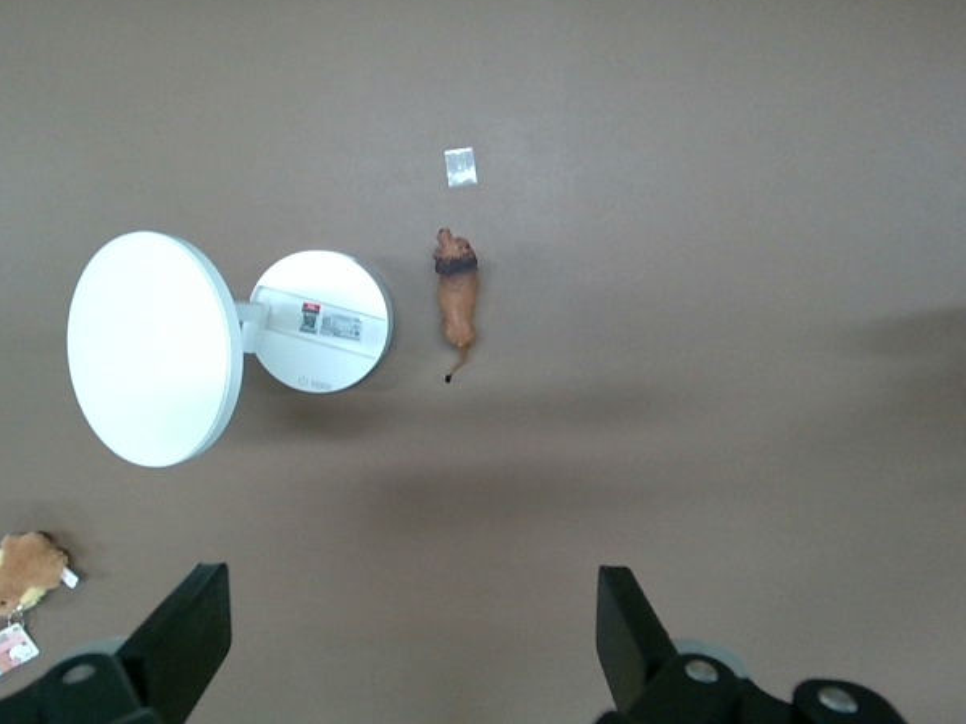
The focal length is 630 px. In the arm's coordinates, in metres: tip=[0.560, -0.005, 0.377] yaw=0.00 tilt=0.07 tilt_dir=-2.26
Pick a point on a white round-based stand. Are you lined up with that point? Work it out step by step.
White round-based stand: at (162, 336)
Spot straight below the gripper: (461, 354)
Gap right in the image ≈ -0.136 m
Gap up in the image ≈ 0.049 m
Image right, in the arm's axes = (cos(yaw), sin(yaw)) = (cos(0.00), sin(0.00)) = (1.000, 0.000)
Image up, in the arm's axes = (-sin(yaw), cos(yaw)) = (0.000, 1.000)
Move = gap right * image right + gap up * image up = -0.136 * (1.000, 0.000) + 0.049 * (0.000, 1.000) = (-0.136, 0.049) m
New position = tip + move = (0.560, -0.005) + (-0.136, 0.049) = (0.424, 0.044) m
Distance to move = sqrt((-0.136)^2 + 0.049^2) = 0.145 m
Lined up (within 0.02 m)? 0.145 >= 0.02, so no
